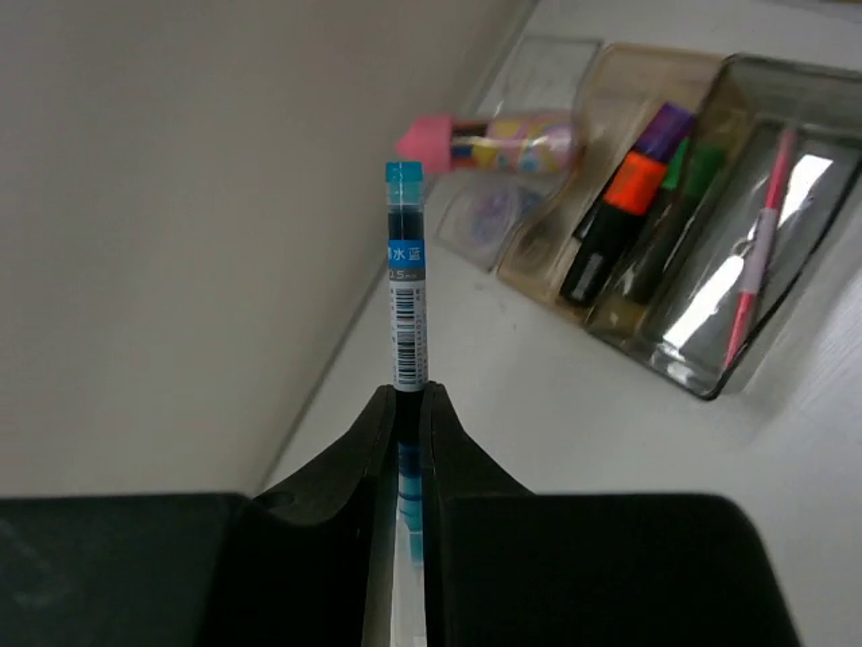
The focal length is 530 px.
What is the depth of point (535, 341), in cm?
40.9
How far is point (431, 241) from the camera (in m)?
0.51
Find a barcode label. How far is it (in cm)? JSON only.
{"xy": [406, 293], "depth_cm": 12.5}
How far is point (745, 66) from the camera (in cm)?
25.8
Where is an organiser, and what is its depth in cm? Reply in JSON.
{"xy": [666, 310], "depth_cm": 33.4}
